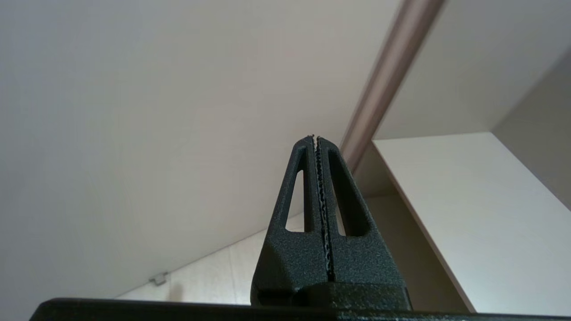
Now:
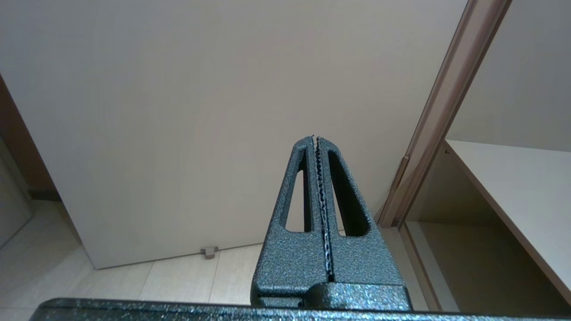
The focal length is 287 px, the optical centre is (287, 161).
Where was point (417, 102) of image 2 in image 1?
[346, 118]
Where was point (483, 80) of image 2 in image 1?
[404, 99]
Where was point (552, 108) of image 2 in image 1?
[455, 111]
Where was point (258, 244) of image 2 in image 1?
[207, 255]
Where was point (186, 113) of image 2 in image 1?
[104, 189]
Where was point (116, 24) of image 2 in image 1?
out of view
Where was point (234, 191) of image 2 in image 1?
[174, 229]
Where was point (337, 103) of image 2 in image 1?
[270, 137]
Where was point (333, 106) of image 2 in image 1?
[267, 141]
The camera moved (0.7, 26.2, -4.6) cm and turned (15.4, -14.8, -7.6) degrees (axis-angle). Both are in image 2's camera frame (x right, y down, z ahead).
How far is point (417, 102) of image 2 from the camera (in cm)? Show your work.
Match in image 1: (346, 118)
Lens distortion: small
Without the rotation = (346, 118) rotated by (-15.4, 14.8, 7.6) degrees = (430, 210)
Disparity in y = 210 - 102 = 108 px
Pixels from centre = 210 - 161 = 49 px
Depth = (focal length × move down - pixels from centre × move ahead) / disparity = (287 × 26.2 - 49 × (-4.6)) / 108 = (7519.4 - (-225.4)) / 108 = 7744.8 / 108 = 71.7 cm
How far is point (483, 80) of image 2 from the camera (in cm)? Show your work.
Match in image 1: (404, 99)
Lens distortion: small
Without the rotation = (404, 99) rotated by (-15.4, 14.8, 7.6) degrees = (504, 197)
Disparity in y = 197 - 80 = 117 px
Pixels from centre = 197 - 161 = 36 px
Depth = (focal length × move down - pixels from centre × move ahead) / disparity = (287 × 26.2 - 36 × (-4.6)) / 117 = (7519.4 - (-165.6)) / 117 = 7685 / 117 = 65.7 cm
